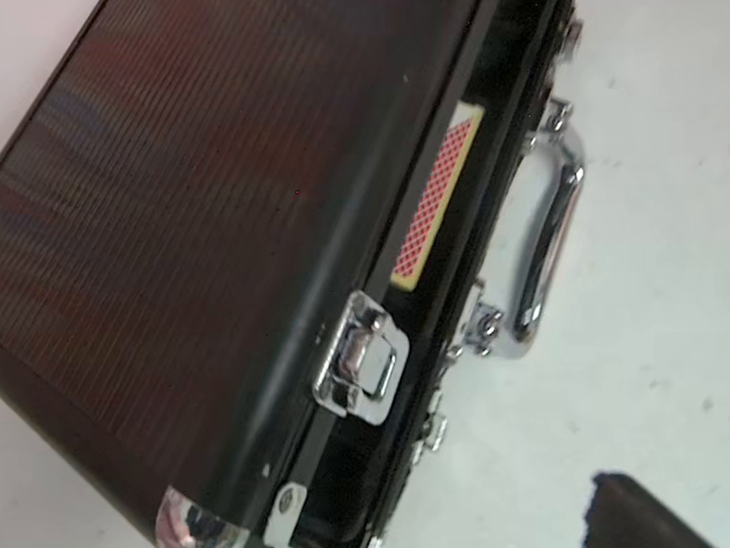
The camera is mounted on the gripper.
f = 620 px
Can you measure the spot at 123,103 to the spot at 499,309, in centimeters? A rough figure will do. 19 cm.
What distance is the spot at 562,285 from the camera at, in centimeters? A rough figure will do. 31 cm.
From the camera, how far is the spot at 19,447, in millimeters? 295 mm.
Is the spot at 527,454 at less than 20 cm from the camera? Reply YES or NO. NO.
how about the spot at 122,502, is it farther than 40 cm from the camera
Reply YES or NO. NO.
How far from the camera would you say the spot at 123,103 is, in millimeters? 235 mm.
